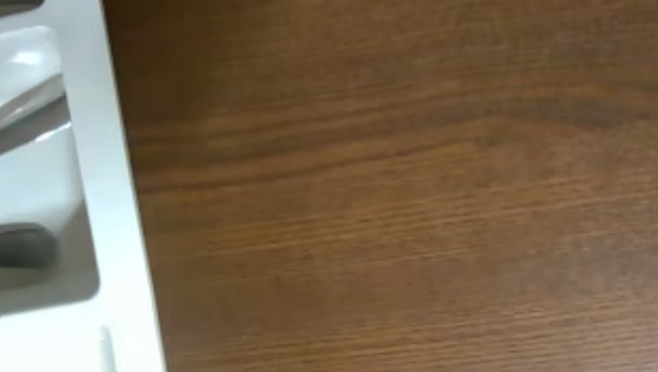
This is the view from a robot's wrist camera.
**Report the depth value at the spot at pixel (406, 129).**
277 millimeters

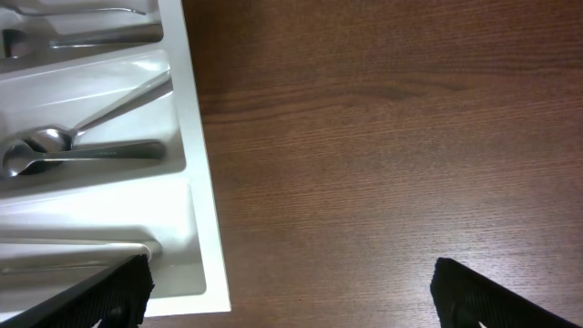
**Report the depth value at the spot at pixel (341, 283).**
281 millimeters

